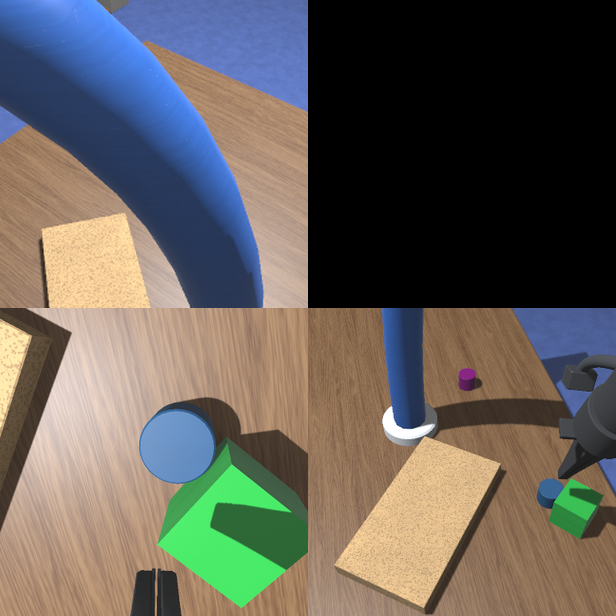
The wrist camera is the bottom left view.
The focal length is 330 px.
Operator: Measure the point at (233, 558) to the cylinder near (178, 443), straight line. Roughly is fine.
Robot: 6cm
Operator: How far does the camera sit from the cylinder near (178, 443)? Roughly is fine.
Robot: 16cm
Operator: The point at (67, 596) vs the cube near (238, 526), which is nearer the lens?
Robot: the cube near (238, 526)
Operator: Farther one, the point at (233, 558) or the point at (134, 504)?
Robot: the point at (134, 504)
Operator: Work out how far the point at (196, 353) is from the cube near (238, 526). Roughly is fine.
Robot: 9cm
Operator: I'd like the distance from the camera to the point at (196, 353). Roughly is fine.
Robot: 17cm
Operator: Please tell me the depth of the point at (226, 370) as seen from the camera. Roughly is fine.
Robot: 17cm
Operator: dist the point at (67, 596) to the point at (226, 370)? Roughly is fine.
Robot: 18cm
